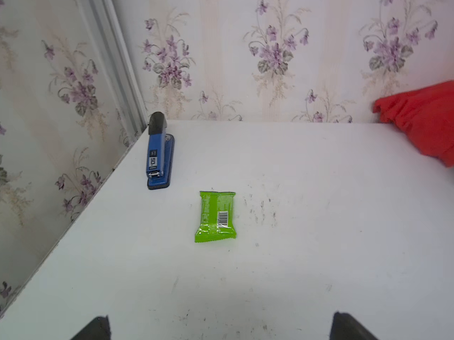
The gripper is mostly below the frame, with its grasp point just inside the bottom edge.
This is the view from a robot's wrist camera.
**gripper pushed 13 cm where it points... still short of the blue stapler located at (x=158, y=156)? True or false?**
true

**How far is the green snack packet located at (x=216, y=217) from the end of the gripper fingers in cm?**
23 cm

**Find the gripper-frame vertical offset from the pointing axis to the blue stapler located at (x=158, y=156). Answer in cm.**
4 cm down

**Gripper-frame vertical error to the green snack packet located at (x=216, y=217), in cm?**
8 cm down

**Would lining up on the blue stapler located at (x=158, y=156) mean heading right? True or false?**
false

